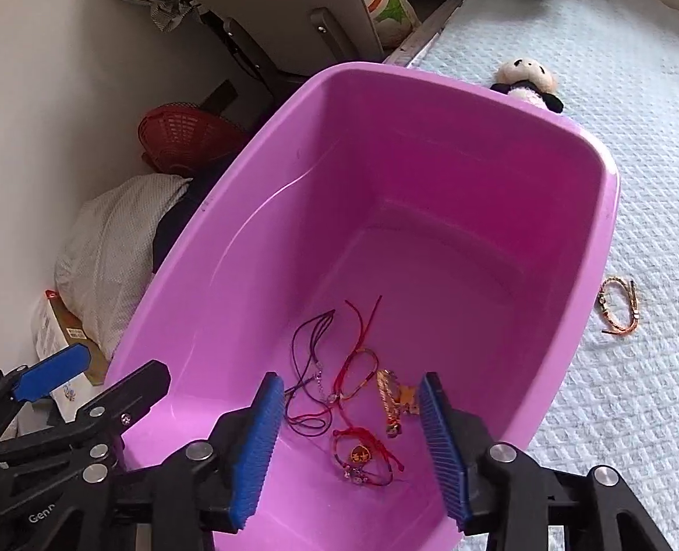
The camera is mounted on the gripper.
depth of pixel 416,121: 10.8 inches
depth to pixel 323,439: 13.5 inches
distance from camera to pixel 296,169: 11.8 inches
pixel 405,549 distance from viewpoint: 6.0 inches
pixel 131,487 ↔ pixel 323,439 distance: 11.9 inches
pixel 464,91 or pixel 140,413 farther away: pixel 464,91
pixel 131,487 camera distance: 2.6 inches
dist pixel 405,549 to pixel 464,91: 11.6 inches
